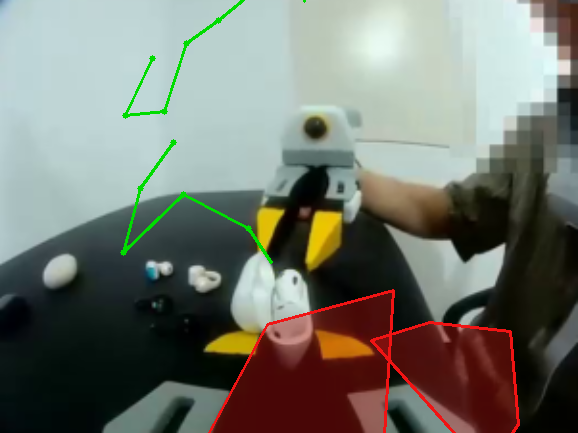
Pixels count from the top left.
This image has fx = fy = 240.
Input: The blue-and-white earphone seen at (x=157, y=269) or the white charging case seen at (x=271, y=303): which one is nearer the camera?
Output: It's the white charging case.
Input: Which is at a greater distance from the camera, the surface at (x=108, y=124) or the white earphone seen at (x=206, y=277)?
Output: The surface at (x=108, y=124) sits farther back.
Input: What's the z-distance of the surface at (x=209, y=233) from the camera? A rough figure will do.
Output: Somewhere near 323mm.
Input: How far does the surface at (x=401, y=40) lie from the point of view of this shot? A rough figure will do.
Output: About 512mm.
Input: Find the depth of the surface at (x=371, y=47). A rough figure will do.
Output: About 543mm.
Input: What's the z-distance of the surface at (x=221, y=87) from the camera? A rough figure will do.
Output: 653mm or so.
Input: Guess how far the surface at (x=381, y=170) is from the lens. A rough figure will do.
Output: 652mm, roughly.
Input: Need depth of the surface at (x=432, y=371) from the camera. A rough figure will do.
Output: It's 87mm away.
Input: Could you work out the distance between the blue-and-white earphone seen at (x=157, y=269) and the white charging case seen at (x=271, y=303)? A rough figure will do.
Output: Best guess: 151mm.
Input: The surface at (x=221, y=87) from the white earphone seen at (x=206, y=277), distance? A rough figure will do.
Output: Close to 679mm.
